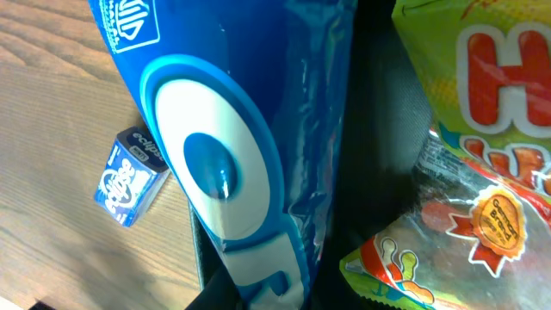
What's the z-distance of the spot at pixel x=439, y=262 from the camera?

Approximately 9.9 cm.

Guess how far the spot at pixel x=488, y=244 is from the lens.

It's roughly 9.0 cm from the lens.

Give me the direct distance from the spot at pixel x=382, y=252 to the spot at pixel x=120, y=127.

19.3 cm or so.

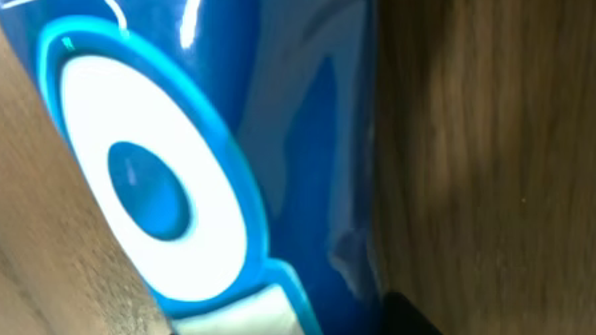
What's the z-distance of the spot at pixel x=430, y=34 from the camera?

Approximately 7.9 cm.

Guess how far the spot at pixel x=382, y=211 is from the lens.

It's roughly 10.1 cm from the lens.

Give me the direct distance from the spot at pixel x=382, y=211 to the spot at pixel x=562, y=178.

4.1 cm or so.

